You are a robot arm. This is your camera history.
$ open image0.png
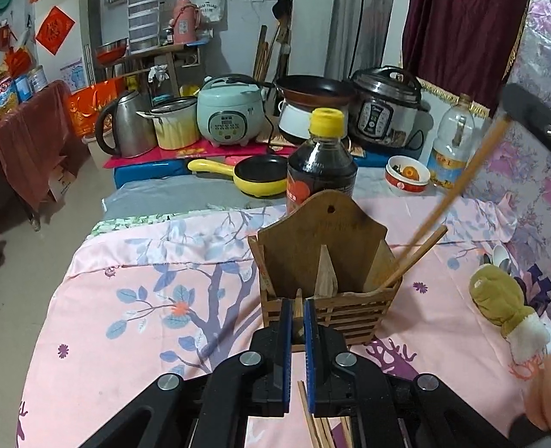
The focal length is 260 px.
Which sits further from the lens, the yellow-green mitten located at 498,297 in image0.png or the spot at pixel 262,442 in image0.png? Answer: The yellow-green mitten located at 498,297 in image0.png.
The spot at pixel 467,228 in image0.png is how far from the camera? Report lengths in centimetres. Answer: 49.9 cm.
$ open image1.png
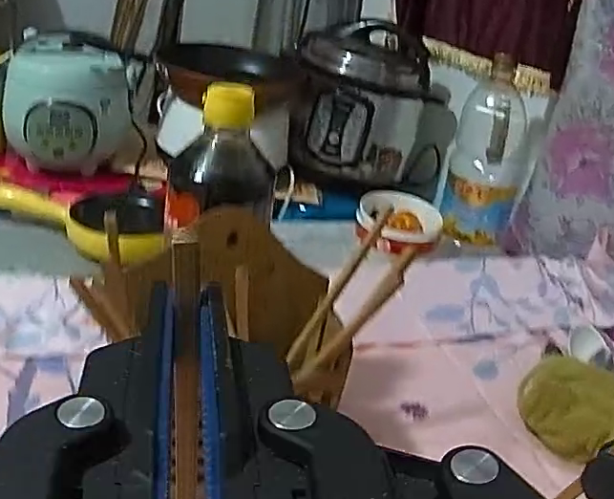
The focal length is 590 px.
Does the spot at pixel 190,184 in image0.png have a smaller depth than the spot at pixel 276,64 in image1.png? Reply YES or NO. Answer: YES.
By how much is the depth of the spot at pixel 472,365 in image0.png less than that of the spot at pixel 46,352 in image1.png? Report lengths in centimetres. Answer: 22.5 cm.
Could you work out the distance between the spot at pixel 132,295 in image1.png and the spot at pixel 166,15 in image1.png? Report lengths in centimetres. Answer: 212.0 cm.
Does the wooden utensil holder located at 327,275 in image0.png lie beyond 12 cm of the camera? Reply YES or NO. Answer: YES.
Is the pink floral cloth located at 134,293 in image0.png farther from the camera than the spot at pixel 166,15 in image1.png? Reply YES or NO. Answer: NO.
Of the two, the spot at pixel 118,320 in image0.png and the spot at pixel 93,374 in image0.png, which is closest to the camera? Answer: The spot at pixel 93,374 in image0.png.
